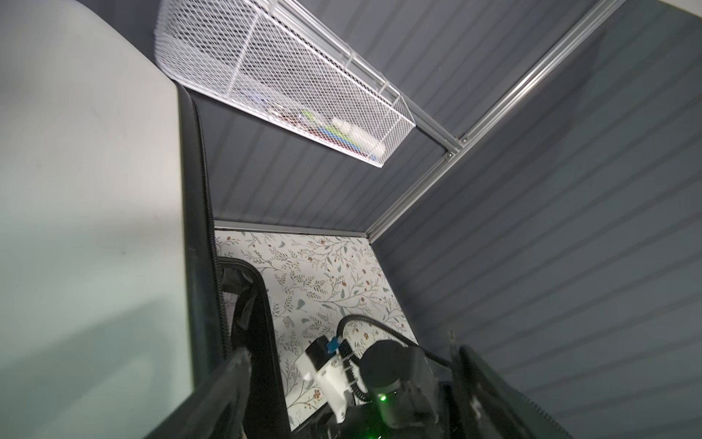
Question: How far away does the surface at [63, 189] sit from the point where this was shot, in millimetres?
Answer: about 105 mm

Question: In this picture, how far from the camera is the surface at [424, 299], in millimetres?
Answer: about 867 mm

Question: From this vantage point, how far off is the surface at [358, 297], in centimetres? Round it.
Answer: about 76 cm

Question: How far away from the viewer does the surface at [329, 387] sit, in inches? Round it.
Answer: about 12 in

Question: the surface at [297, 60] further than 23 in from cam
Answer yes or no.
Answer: no

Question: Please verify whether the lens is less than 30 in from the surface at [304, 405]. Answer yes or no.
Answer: yes

